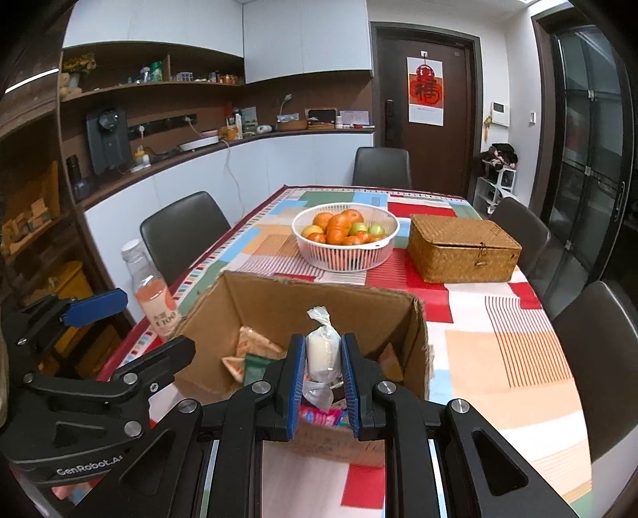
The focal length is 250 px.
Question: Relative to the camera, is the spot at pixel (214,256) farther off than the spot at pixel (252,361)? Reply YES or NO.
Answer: YES

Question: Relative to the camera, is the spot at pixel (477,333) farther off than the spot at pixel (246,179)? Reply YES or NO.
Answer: NO

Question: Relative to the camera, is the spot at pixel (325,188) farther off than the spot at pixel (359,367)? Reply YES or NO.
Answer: YES

